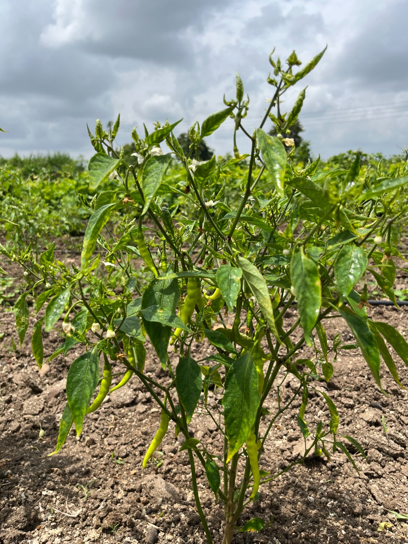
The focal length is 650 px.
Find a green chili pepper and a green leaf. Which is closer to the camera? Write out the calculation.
Green chili pepper: at (253, 460), depth ≈ 64.3 cm
Green leaf: at (240, 401), depth ≈ 55.2 cm
Compare the depths: 55.2 < 64.3
Closer: green leaf
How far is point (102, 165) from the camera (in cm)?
50.7
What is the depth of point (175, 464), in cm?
93.7
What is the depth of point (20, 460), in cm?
94.1
